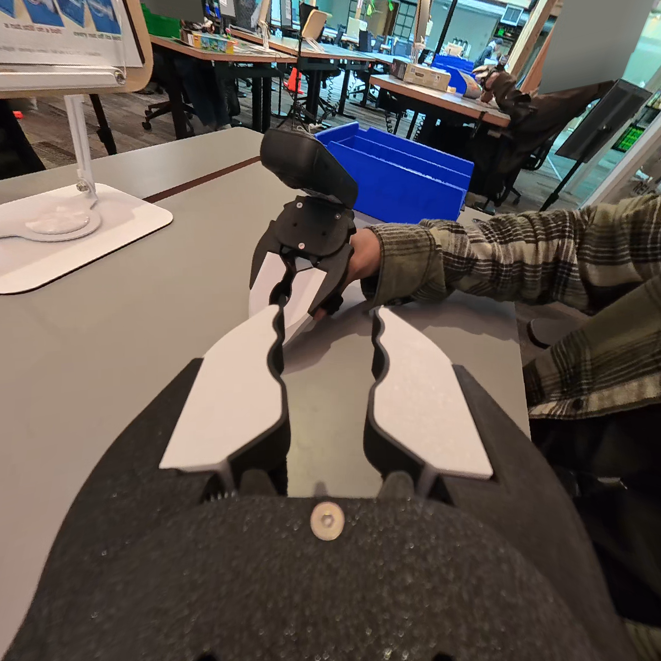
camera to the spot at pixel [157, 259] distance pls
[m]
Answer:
0.35 metres
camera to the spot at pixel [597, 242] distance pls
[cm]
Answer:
32 centimetres
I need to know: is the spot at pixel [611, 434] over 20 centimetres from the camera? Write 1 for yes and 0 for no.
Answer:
1
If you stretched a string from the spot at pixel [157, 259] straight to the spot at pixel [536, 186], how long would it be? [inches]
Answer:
191 inches
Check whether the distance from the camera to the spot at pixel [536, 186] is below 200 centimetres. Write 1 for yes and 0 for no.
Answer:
0
